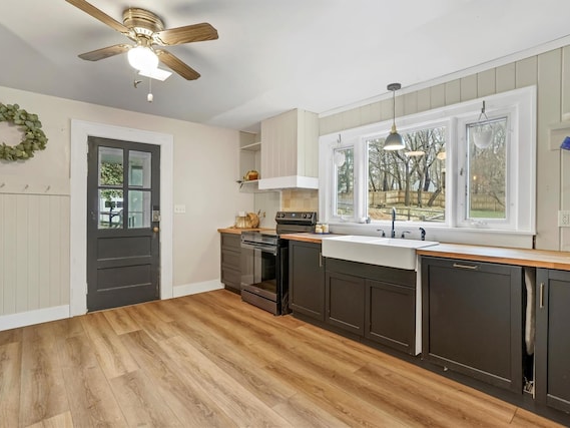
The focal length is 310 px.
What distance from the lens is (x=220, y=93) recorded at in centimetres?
317

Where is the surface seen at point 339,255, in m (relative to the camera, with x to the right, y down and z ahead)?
(0.48, 0.36, 2.71)

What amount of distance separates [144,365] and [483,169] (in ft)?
10.2

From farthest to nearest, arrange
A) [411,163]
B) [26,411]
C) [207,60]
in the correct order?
[411,163] → [207,60] → [26,411]

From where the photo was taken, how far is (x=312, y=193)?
3.94 meters

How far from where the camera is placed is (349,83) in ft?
9.36

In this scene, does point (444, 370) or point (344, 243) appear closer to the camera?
point (444, 370)

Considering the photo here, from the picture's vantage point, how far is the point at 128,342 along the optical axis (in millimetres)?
2775

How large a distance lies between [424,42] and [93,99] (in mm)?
3314

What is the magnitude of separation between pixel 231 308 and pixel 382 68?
9.69 ft

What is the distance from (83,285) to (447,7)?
4.13 m

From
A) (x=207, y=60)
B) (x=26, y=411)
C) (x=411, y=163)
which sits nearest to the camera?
(x=26, y=411)

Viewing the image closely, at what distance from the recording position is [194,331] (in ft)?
9.81

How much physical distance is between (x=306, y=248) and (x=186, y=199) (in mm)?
1982

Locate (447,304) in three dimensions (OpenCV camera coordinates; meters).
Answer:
(1.11, 0.62, 2.06)

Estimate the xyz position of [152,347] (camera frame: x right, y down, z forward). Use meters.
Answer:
(-1.12, 1.13, 2.67)

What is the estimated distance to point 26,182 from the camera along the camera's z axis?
10.5 feet

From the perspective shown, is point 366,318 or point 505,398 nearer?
point 505,398

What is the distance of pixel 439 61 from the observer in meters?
2.37

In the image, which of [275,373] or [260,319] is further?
[260,319]

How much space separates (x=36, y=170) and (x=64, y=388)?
2269 mm

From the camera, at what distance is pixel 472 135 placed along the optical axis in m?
2.60

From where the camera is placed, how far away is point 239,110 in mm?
3700
